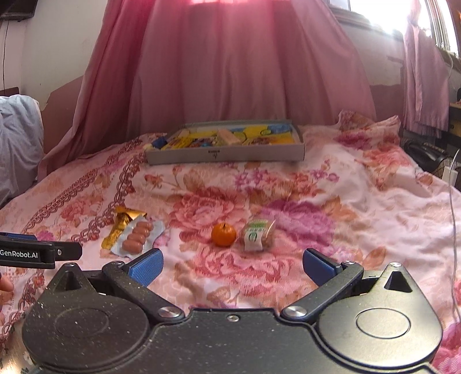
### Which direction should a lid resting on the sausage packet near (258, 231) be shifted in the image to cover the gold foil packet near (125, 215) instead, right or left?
left

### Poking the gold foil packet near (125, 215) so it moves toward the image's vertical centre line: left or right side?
left

